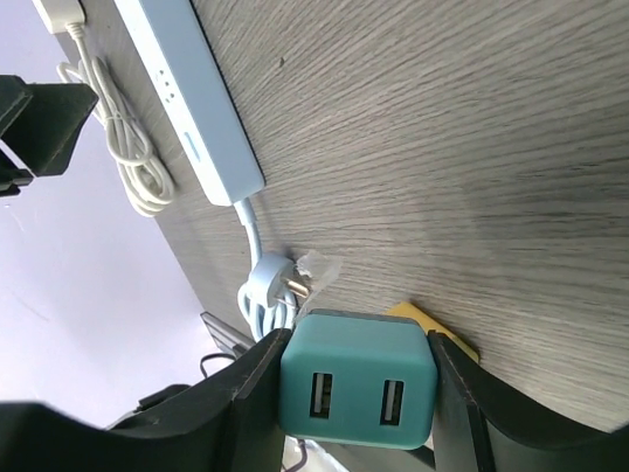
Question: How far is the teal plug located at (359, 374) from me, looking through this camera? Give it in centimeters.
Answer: 11.2

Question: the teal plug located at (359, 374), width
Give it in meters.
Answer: 0.038

